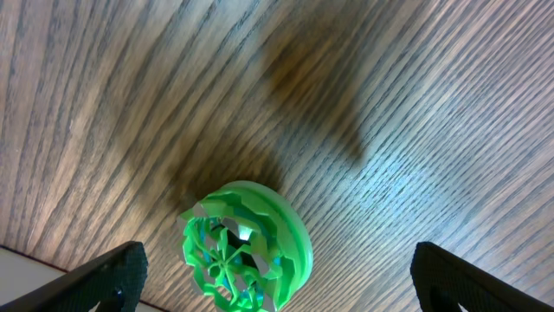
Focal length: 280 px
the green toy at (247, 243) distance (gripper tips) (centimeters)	1
